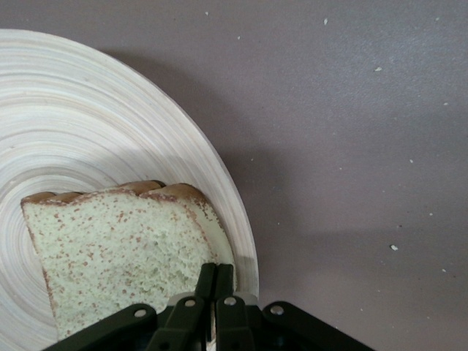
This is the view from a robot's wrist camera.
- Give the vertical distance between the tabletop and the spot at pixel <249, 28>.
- 0.0 centimetres
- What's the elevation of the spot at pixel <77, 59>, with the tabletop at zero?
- 3.8 centimetres
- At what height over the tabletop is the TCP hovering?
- 4.3 centimetres
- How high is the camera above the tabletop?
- 19.1 centimetres
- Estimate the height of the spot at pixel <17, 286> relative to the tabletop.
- 1.5 centimetres
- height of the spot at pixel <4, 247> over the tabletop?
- 1.6 centimetres
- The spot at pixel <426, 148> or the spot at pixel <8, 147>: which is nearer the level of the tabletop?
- the spot at pixel <426, 148>
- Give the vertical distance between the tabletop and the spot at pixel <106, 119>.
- 2.8 centimetres
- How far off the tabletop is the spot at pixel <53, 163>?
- 2.0 centimetres
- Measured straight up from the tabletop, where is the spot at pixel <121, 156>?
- 2.4 centimetres
